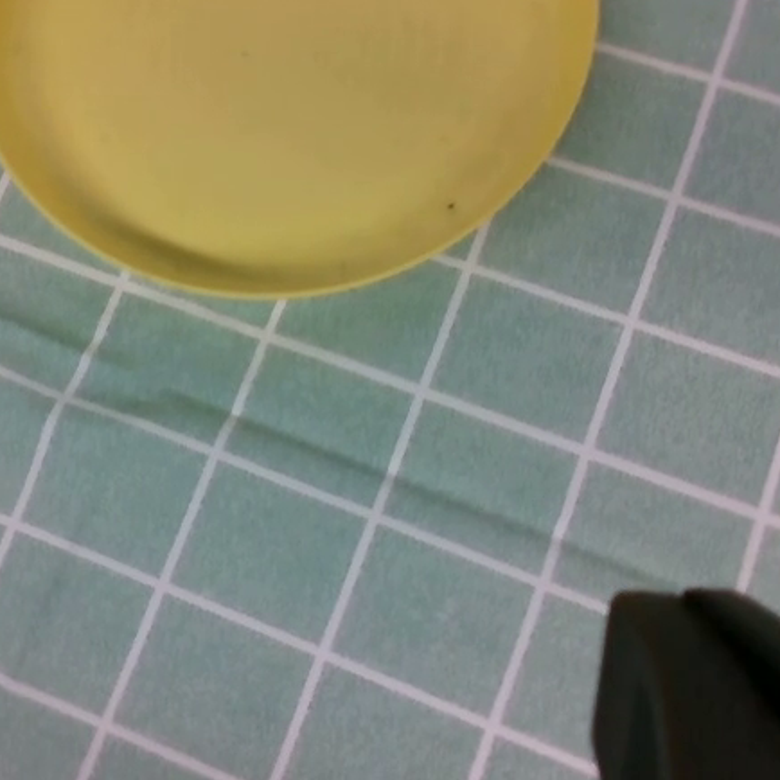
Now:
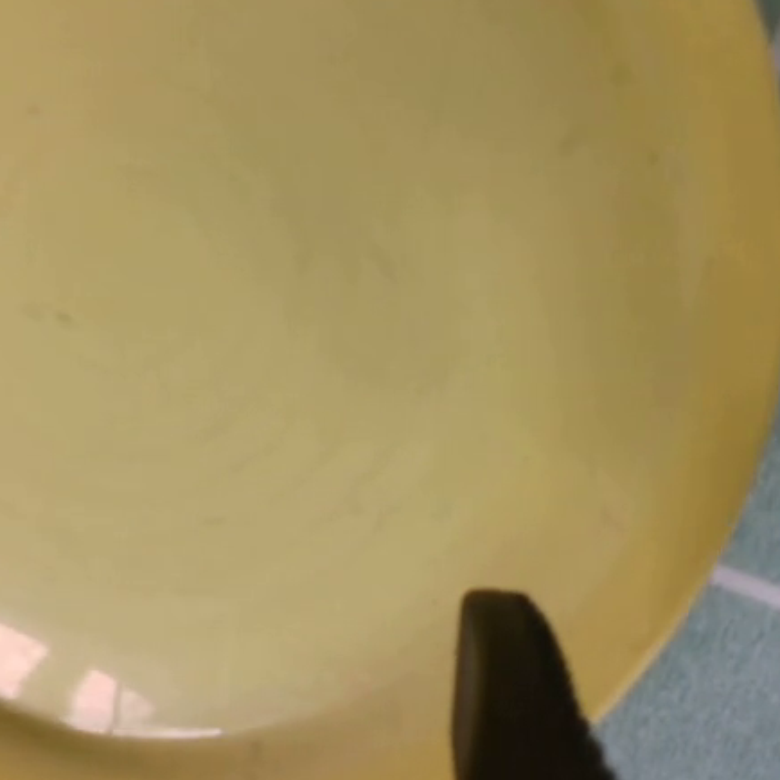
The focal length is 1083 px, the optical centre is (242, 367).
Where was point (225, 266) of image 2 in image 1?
[343, 38]
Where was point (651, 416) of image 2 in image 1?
[566, 88]
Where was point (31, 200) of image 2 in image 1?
[236, 4]
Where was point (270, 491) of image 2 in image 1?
[363, 148]
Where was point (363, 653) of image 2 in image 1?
[415, 222]
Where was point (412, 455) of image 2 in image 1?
[442, 128]
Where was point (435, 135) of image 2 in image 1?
out of view
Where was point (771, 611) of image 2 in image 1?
[624, 205]
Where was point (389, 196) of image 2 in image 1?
[432, 6]
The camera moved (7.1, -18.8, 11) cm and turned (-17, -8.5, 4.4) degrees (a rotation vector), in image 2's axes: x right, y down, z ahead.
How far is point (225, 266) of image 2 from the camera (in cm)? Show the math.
Match in image 1: (343, 38)
Lens distortion: small
With the camera's turn undone = (343, 38) rotated by (17, 8.5, -4.4) degrees = (494, -392)
Parallax in y = -392 - 266 = -658 px
Pixels from centre = -392 - 367 = -759 px
Depth = (focal length × move down - pixels from centre × move ahead) / parallax = (1083 × (-18.8) - (-759) × 11) / (-658) = (-20360.4 - (-8349)) / (-658) = -12011.4 / (-658) = 18.3 cm
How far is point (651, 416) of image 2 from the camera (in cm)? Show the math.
Match in image 1: (566, 88)
Lens distortion: small
With the camera's turn undone = (566, 88) rotated by (17, 8.5, -4.4) degrees = (773, -366)
Parallax in y = -366 - 416 = -782 px
Pixels from centre = -366 - 367 = -733 px
Depth = (focal length × move down - pixels from centre × move ahead) / parallax = (1083 × (-18.8) - (-733) × 11) / (-782) = (-20360.4 - (-8063)) / (-782) = -12297.4 / (-782) = 15.7 cm
